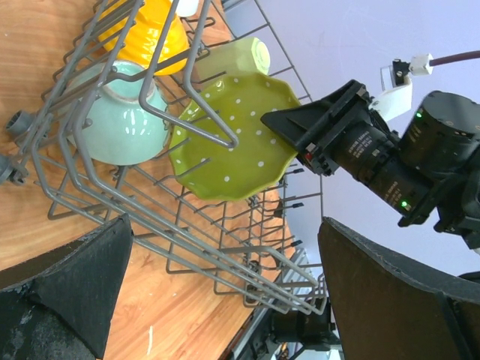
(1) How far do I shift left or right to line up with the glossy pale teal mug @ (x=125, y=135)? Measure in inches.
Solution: Left by 3.9 in.
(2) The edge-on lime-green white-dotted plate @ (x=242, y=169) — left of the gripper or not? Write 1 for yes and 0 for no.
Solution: 0
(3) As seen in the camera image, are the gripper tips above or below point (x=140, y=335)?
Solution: Above.
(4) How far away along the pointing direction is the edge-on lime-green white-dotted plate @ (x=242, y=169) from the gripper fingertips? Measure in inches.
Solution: 7.5 in.
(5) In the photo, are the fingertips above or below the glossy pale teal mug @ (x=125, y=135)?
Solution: Below.
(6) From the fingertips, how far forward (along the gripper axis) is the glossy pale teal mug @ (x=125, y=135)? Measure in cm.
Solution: 15.3 cm.
